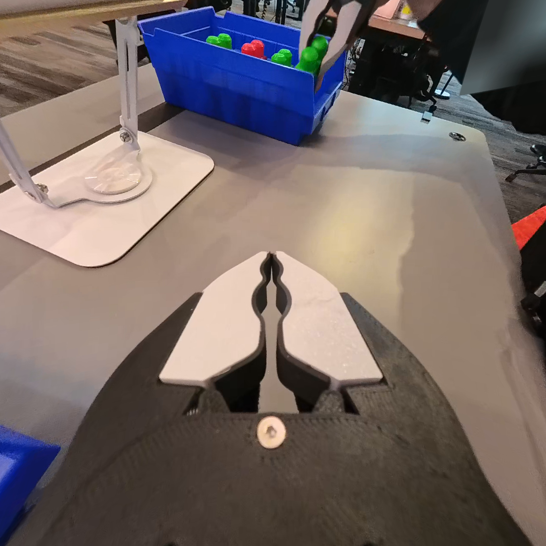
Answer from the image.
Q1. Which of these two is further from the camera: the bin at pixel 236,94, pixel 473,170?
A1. Pixel 473,170.

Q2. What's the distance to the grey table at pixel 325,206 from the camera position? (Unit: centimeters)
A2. Approximately 31.4 centimeters.

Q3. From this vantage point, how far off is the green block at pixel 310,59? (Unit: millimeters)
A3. Approximately 359 millimeters.

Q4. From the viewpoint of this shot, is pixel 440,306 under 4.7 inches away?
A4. No.

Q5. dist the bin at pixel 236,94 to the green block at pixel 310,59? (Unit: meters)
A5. Approximately 0.129 meters.

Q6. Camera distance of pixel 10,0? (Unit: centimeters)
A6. Approximately 12.9 centimeters.

